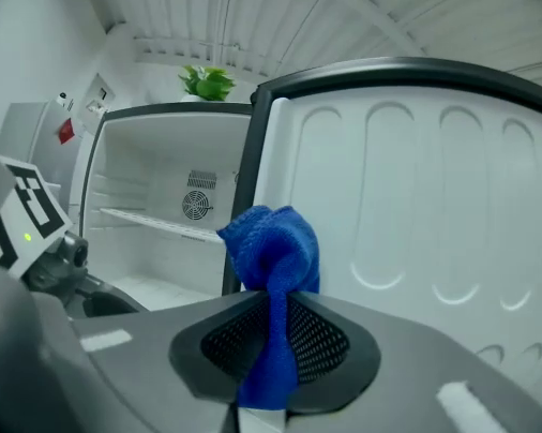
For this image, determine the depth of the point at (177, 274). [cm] 44.6 cm
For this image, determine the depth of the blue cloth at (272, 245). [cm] 10.1 cm
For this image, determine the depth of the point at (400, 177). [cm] 9.6 cm
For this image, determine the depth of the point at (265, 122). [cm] 15.2 cm
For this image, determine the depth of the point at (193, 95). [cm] 31.9 cm
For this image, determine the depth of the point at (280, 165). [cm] 14.4 cm
